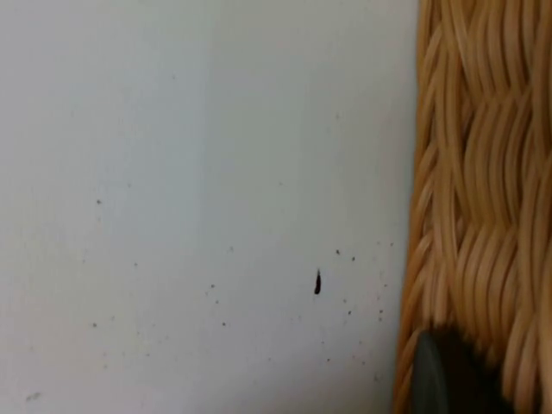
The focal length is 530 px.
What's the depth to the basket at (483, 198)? 114 millimetres.
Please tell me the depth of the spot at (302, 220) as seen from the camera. 123 millimetres.
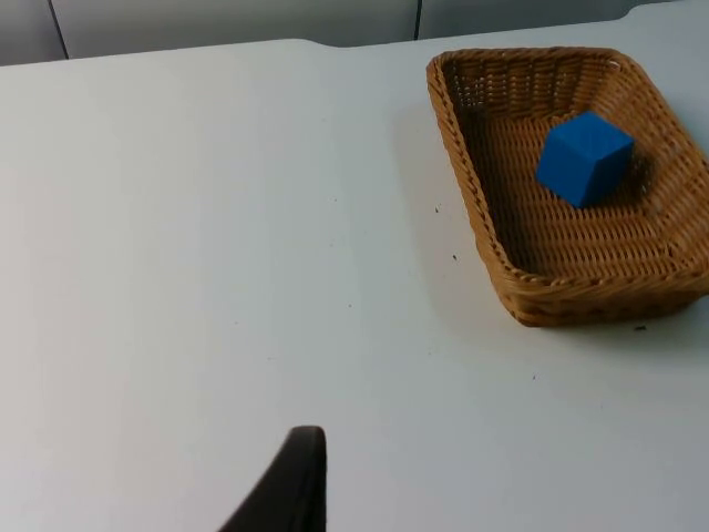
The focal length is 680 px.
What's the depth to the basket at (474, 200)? 486 millimetres.
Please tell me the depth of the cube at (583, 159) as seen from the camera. 526 millimetres.
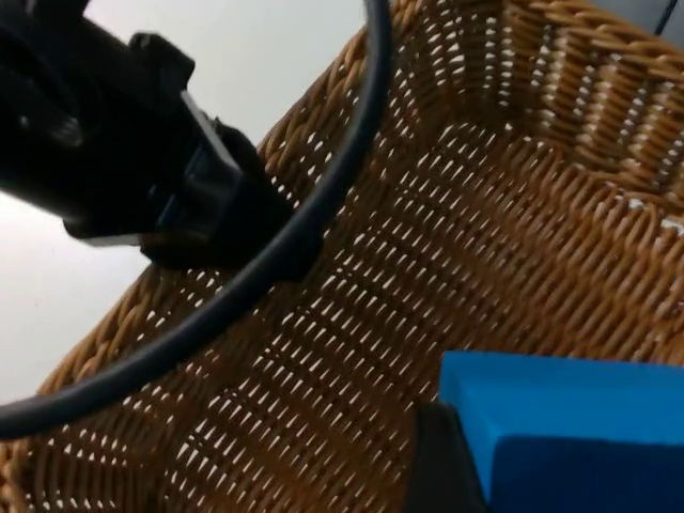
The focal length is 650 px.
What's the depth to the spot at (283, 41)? 461 millimetres.
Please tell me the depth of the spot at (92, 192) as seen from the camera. 184 millimetres.
